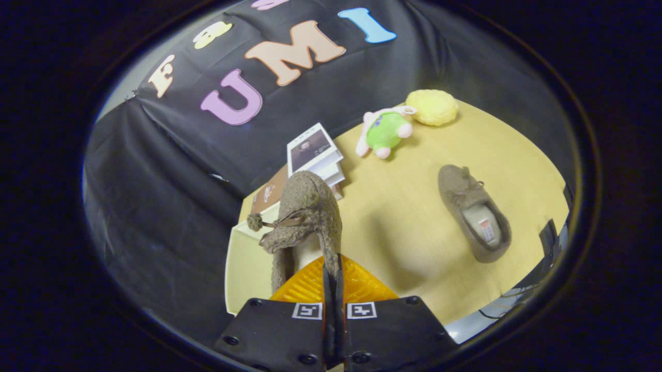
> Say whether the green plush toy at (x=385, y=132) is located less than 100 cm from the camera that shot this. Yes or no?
Yes.
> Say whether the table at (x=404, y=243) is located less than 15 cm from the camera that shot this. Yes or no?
No.
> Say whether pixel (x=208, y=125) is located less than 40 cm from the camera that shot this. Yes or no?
No.
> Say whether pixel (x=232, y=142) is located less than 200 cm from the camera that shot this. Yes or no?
Yes.
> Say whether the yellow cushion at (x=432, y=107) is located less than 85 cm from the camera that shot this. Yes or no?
Yes.
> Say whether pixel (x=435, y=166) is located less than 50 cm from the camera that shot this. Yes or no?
Yes.
